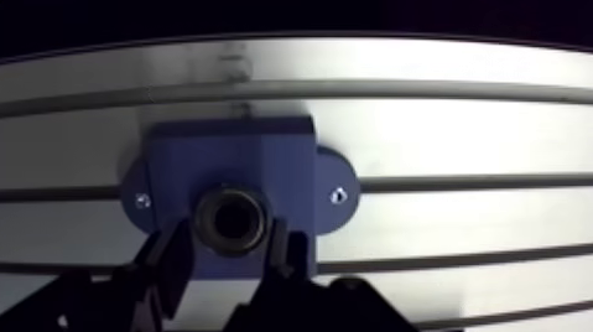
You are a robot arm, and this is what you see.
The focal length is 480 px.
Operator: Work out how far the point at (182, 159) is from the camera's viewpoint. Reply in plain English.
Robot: The point at (182, 159) sits about 20.5 cm away.
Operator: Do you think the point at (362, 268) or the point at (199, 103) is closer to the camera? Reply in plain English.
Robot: The point at (199, 103) is closer.
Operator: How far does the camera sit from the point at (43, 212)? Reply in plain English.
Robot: 24.0 cm.
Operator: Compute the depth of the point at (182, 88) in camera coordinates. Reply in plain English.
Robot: About 22.0 cm from the camera.
